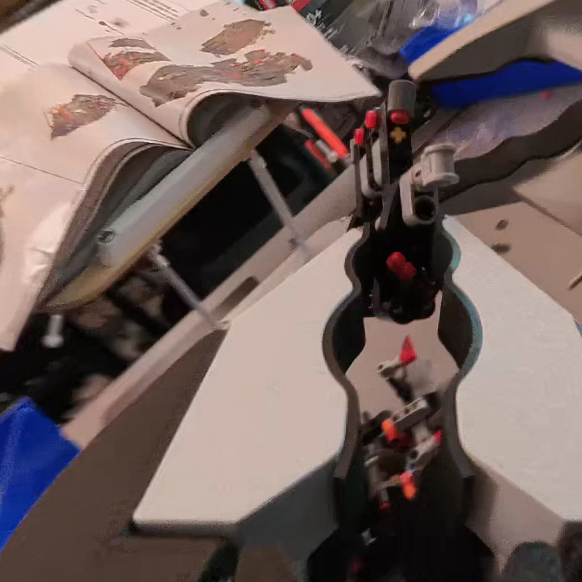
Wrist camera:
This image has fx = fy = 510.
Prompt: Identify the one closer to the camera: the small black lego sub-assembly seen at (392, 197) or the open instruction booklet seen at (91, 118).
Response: The small black lego sub-assembly.

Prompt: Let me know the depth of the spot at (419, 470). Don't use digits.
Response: Twenty-five centimetres.

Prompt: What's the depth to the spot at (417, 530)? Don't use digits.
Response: Twenty-four centimetres.

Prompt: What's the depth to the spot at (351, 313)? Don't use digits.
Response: Ten centimetres.

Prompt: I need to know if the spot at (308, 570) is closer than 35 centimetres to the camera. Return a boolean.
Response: True

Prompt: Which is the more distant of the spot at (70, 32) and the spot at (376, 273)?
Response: The spot at (70, 32).

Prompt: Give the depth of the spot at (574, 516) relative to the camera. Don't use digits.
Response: Six centimetres.

